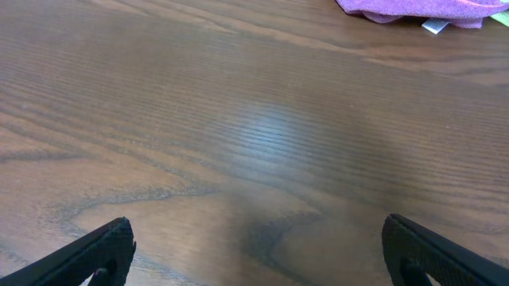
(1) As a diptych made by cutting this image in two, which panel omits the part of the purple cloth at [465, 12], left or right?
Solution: left
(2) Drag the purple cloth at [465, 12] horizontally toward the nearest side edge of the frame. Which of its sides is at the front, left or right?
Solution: right
